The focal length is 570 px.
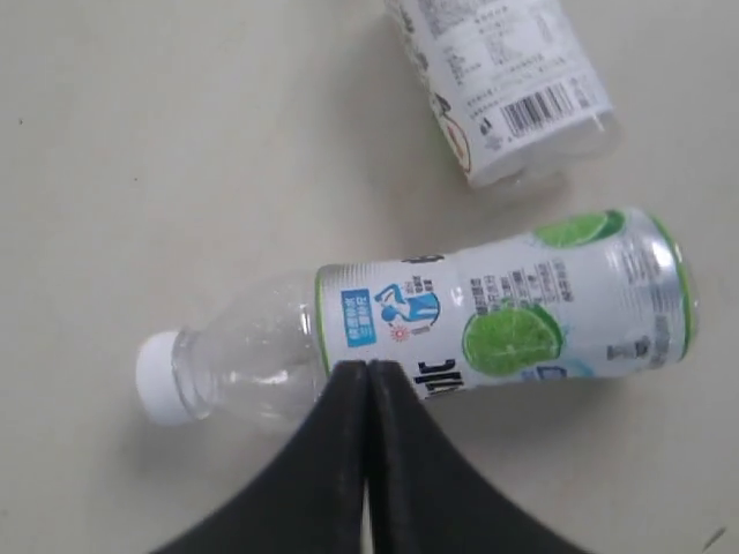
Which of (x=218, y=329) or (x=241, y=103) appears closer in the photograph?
(x=218, y=329)

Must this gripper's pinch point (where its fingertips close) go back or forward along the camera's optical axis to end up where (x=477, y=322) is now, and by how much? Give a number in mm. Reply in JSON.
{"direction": "forward", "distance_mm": 98}

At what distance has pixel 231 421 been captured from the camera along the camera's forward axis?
29.2 centimetres

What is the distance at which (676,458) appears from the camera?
0.27m

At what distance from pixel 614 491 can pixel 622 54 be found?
0.691ft

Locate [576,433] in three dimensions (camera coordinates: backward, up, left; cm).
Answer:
(-27.2, -8.6, -9.9)

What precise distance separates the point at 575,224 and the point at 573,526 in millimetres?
146

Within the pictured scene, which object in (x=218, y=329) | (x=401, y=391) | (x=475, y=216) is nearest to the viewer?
(x=401, y=391)

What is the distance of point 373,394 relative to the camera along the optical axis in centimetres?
10.0

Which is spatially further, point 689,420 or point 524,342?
point 689,420

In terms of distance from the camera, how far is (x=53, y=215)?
313 millimetres

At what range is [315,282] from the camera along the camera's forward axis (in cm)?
23.7

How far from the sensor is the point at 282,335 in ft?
0.75

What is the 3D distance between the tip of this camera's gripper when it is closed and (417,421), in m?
0.03

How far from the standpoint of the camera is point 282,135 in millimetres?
301

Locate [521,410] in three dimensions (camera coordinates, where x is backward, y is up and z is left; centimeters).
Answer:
(-27.6, -7.7, -7.4)

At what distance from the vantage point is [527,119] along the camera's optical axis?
222 mm

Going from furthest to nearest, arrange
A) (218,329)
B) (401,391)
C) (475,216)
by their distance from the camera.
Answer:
(475,216), (218,329), (401,391)

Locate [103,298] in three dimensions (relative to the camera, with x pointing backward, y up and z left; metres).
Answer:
(-0.306, -0.025, 0.141)

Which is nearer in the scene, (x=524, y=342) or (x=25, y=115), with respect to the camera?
(x=524, y=342)

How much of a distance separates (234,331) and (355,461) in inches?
6.69

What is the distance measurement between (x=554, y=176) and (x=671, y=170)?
5.4 centimetres

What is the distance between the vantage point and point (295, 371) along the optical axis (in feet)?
0.75

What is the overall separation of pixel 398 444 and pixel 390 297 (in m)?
0.14

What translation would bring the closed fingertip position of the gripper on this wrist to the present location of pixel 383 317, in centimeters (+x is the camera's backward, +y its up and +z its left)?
(-10.2, 0.6, -0.5)

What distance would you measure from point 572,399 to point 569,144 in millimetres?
124

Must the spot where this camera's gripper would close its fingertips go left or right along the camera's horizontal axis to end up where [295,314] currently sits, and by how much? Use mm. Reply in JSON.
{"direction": "left", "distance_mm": 31}
